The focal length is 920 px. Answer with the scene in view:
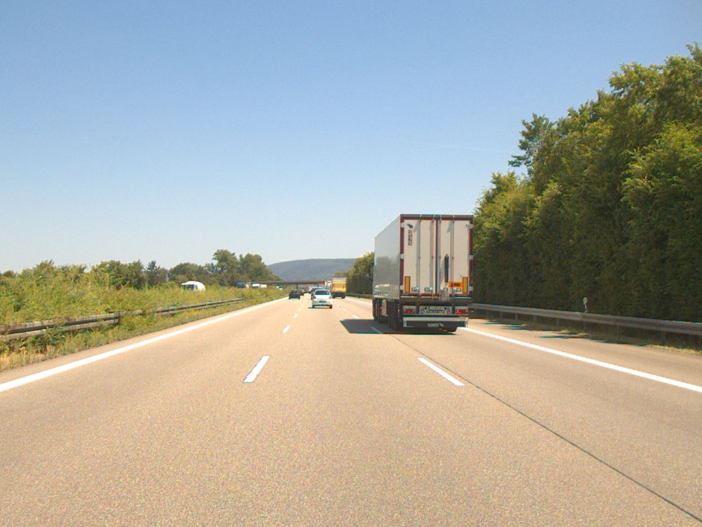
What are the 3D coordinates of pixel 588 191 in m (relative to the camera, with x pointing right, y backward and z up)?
(10.26, -39.97, 2.94)

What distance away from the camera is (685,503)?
264 inches

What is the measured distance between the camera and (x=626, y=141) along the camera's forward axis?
3793 centimetres

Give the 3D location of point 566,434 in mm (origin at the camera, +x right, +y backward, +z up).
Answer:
(2304, -9819, -1739)

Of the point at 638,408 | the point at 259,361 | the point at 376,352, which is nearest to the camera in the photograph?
the point at 638,408

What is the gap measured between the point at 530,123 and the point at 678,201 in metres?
21.1

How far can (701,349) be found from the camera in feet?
82.8

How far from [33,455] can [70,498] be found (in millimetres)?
1778

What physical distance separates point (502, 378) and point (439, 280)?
50.2 ft

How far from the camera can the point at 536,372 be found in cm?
1768

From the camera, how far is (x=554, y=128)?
170ft

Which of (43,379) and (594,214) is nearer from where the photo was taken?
(43,379)

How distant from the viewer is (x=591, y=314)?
34.5 metres

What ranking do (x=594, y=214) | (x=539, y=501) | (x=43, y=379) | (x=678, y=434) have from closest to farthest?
(x=539, y=501) < (x=678, y=434) < (x=43, y=379) < (x=594, y=214)

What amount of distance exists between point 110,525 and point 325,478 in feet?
6.76

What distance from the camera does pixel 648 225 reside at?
3445 cm

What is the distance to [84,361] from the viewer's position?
1887cm

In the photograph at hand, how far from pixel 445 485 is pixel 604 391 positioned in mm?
7748

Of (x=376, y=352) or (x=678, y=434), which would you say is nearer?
(x=678, y=434)

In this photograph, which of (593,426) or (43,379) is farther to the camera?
(43,379)

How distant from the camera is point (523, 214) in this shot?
53511mm

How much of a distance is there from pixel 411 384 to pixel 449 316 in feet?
58.4

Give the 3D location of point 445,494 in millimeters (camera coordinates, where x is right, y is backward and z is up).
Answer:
(723, -7020, -1683)
